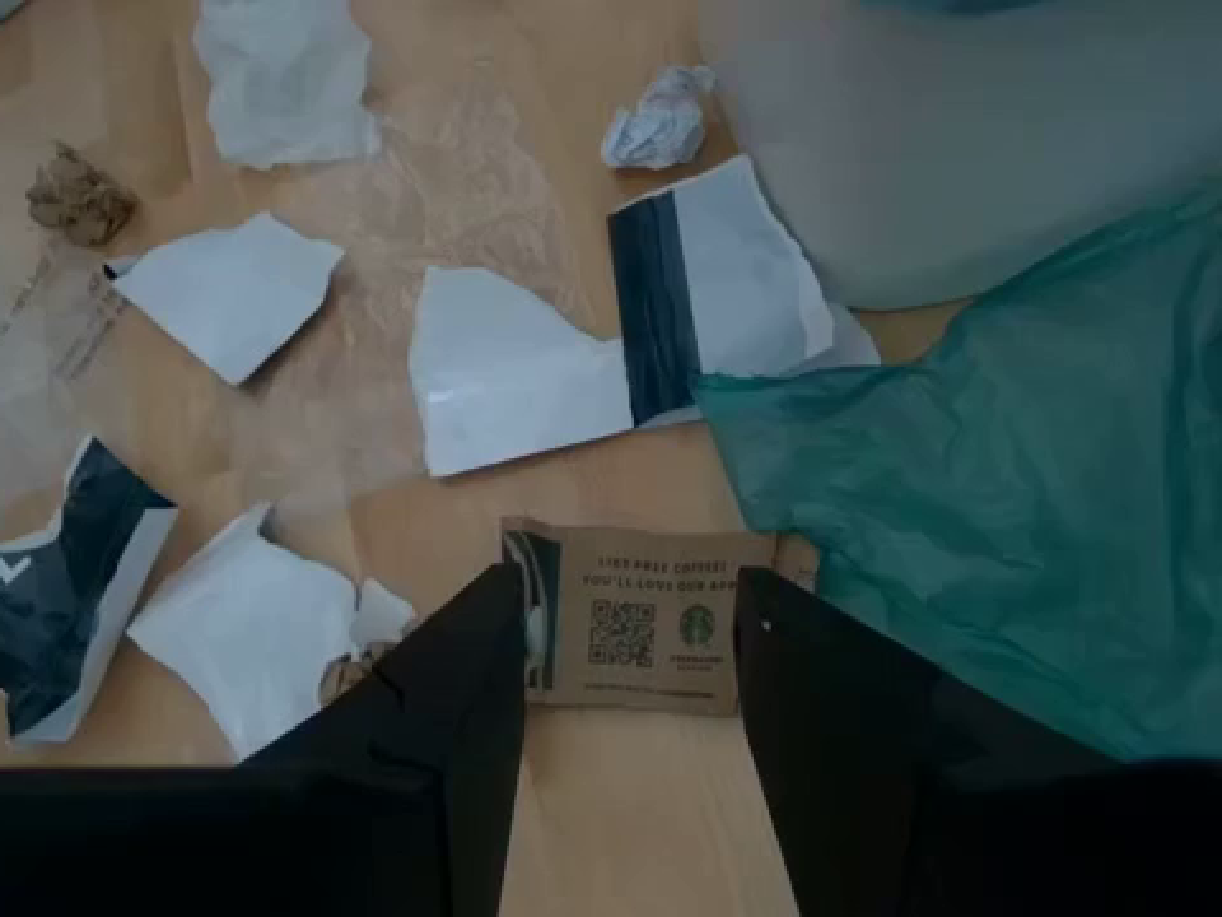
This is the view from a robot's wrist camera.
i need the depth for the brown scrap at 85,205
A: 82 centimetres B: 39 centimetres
B
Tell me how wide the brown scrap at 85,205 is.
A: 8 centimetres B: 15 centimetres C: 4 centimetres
C
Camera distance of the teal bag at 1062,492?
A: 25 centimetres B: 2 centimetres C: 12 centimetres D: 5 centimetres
A
